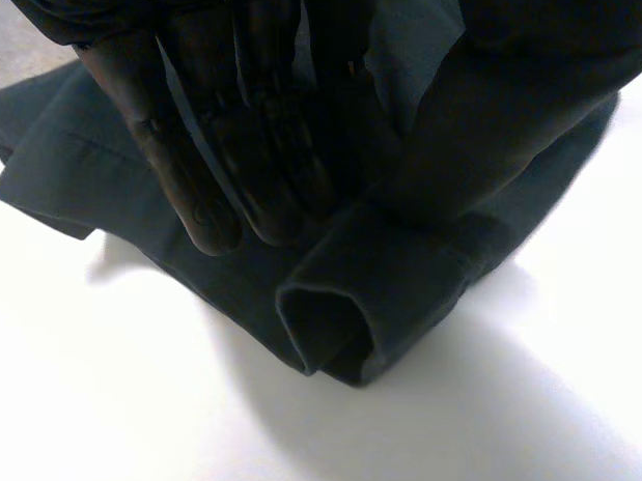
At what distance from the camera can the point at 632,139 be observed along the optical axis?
0.284 m

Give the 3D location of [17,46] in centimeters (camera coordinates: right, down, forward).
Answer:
(-44.4, -28.4, 60.0)

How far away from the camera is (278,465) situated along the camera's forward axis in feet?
0.690

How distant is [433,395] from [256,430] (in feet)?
0.322

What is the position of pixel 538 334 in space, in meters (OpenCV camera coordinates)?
(0.123, 0.053, 0.225)

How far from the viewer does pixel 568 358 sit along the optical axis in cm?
21.7

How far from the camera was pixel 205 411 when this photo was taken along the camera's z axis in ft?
0.756

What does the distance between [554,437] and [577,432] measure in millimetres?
12

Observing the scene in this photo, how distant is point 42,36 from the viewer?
0.614 m

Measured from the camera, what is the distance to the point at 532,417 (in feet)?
0.672

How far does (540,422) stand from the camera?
0.666ft

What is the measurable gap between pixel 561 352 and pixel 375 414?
107 mm

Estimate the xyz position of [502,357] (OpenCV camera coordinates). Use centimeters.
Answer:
(10.1, 6.5, 22.2)

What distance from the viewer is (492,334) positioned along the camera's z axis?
0.229 meters

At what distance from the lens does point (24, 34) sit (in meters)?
0.600

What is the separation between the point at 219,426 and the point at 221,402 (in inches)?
0.50
